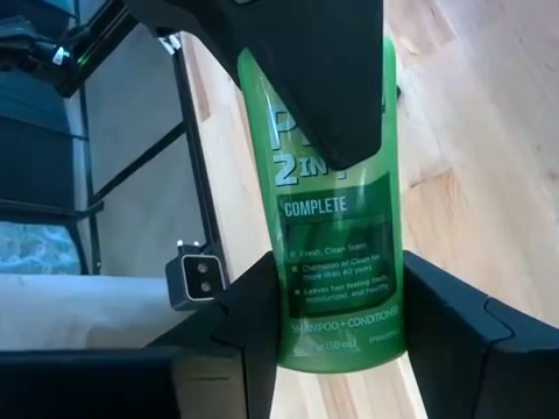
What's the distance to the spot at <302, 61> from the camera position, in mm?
Estimated at 73 mm.
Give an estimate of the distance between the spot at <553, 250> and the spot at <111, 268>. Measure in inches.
I get 93.7 in.
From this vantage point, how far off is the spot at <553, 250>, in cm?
It's 21.5 cm away.
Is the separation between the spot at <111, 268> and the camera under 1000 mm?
No.
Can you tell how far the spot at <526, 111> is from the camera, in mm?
236 mm, roughly.
